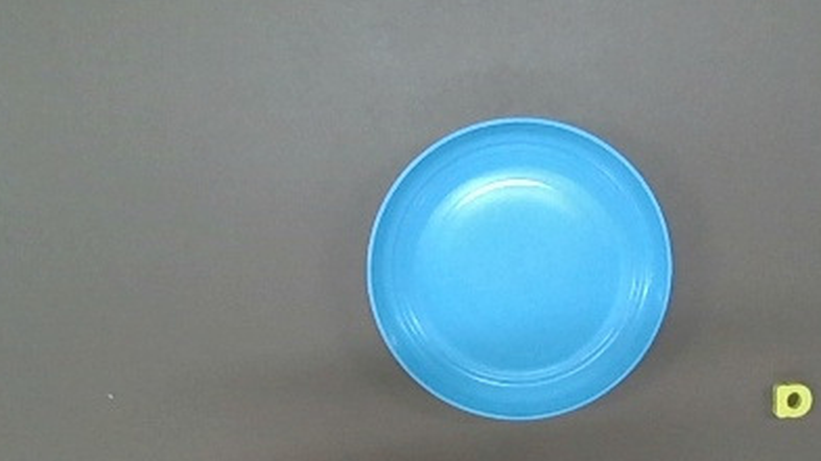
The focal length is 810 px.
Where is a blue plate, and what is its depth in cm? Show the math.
Pixel: (521, 249)
Edges: (368, 269), (671, 269)
Size in the image = 671 − 368 = 303 px
True size ≈ 19.6 cm
Depth = focal length × true size / size in the image = 810 × 19.6 / 303 = 52.4 cm
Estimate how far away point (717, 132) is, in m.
0.533
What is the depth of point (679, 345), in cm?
55.8
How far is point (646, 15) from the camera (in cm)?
52.0
